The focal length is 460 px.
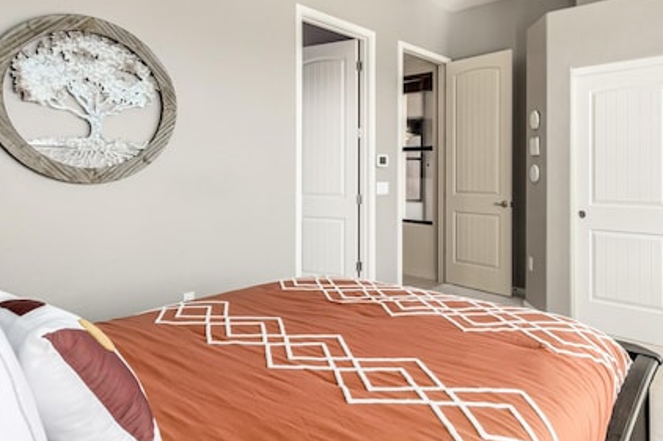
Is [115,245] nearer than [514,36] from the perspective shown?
Yes

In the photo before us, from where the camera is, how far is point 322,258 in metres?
4.05

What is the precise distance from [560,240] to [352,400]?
2948 mm

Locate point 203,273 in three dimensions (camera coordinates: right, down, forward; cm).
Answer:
(-72, 29, 282)

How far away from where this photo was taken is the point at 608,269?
3.21m

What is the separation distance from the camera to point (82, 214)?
7.72 ft

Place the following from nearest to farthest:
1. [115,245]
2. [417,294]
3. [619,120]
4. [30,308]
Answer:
[30,308] < [417,294] < [115,245] < [619,120]

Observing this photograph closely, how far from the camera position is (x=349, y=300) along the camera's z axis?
189 cm

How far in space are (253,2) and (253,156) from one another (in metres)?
0.98

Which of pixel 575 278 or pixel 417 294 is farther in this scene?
pixel 575 278

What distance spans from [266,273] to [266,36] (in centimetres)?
154

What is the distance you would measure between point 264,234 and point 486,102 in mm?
2480

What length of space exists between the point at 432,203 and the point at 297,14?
2491mm

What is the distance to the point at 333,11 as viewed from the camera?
335cm

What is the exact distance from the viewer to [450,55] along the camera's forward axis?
4516 millimetres

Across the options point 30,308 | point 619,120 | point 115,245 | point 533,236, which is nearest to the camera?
point 30,308

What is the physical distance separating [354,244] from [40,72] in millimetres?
2406

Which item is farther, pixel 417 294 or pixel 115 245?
pixel 115 245

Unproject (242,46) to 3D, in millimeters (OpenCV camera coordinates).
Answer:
(-539, -1088, 2859)

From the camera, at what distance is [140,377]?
1.29 meters

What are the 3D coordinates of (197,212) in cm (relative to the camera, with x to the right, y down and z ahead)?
(-75, -6, 276)

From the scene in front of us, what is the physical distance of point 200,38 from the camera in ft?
8.76

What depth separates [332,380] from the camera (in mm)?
1187
